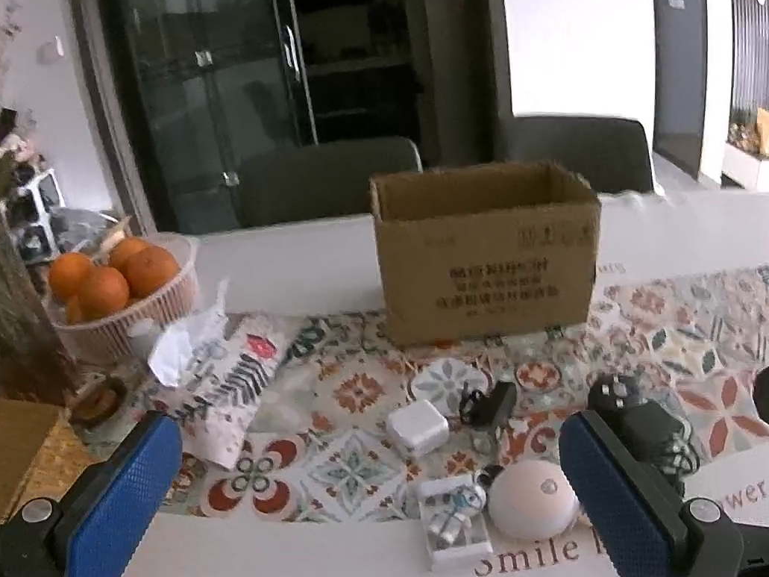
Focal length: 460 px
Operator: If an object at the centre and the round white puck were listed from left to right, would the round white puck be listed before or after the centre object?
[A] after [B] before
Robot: A
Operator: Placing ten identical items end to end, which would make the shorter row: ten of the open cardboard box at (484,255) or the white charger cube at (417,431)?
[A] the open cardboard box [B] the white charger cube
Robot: B
